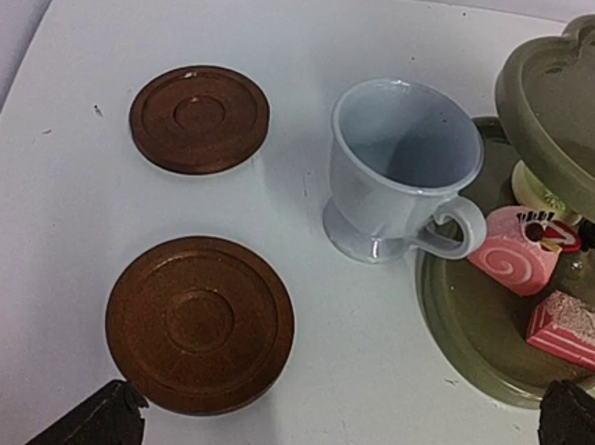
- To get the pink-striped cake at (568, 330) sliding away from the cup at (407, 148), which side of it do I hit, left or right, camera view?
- left
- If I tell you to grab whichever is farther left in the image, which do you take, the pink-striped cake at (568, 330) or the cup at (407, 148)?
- the cup
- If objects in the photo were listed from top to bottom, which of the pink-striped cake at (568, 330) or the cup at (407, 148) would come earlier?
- the cup
